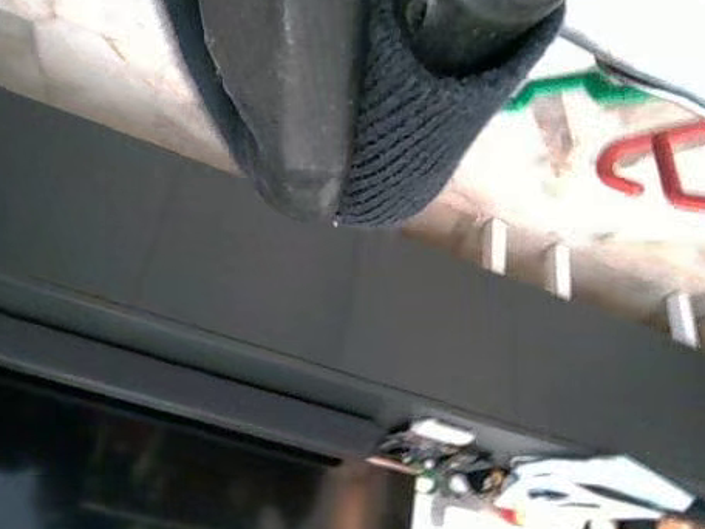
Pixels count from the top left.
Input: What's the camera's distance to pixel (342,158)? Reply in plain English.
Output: That's 78 millimeters.
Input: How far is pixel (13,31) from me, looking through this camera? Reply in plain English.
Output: Around 1157 millimeters.
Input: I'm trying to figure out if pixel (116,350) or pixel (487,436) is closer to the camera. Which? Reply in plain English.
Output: Pixel (116,350) is the nearer one.
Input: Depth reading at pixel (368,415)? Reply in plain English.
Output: About 1163 millimeters from the camera.
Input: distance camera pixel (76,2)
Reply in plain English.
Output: About 1086 millimeters from the camera.
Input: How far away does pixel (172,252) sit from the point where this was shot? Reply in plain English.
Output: Approximately 995 millimeters.
